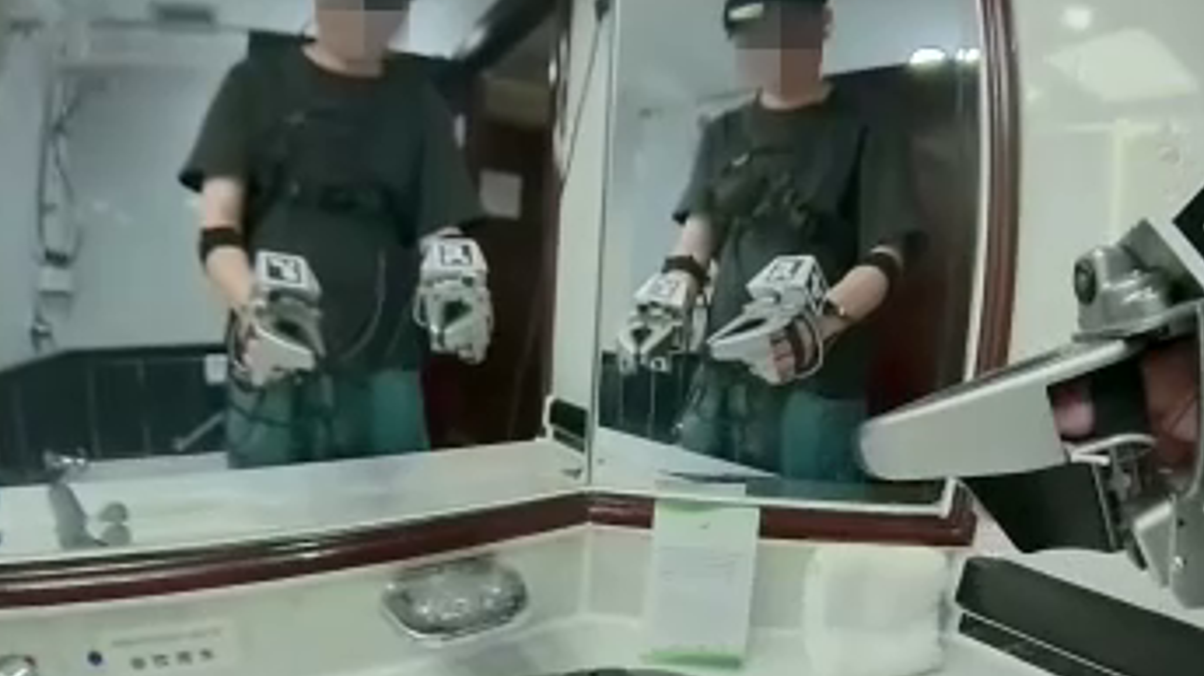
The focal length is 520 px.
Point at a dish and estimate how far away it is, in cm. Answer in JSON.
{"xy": [460, 604], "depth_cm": 37.8}
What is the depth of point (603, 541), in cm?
49.2
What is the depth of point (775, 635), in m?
0.473
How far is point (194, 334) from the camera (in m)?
1.950
